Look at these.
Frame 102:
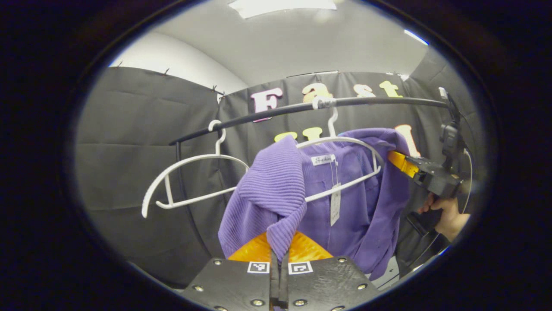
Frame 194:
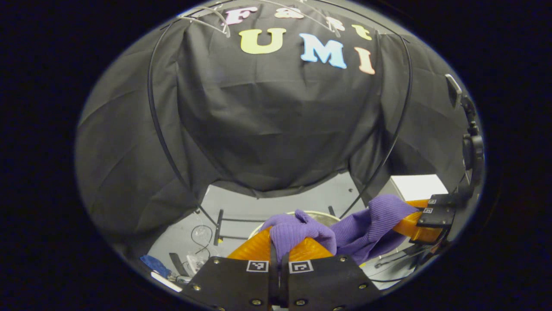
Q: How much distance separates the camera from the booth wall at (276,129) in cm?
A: ~82.1 centimetres
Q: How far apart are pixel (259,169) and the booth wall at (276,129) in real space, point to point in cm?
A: ~40.1 centimetres
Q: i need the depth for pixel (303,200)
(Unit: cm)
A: ~110.3 centimetres
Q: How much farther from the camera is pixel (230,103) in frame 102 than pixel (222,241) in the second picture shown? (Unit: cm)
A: 41.5 centimetres
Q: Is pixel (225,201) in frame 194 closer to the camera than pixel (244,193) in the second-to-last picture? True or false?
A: false
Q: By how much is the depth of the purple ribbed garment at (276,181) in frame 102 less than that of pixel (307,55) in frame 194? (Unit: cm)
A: 38.9 centimetres
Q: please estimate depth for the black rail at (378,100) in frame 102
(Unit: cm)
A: ~20.8 centimetres
